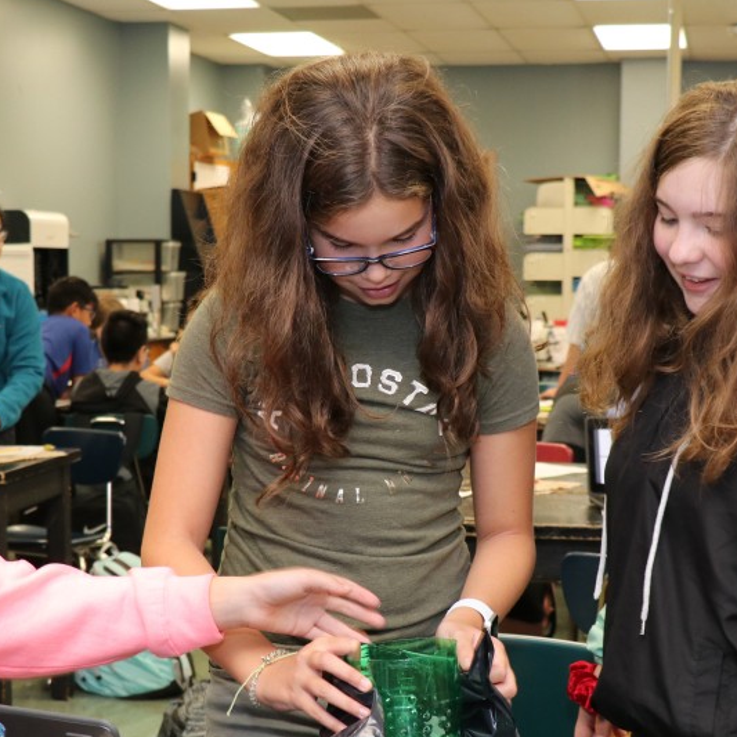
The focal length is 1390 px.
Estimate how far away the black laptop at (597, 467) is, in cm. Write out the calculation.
Edge pixels: (599, 418), (600, 505)
True size: about 21.7 cm
Size in pixels = sqrt((600 - 599)^2 + (505 - 418)^2) = 87 px
Depth = focal length * true size / size in pixels = 1390 * 21.7 / 87 = 346.7 cm
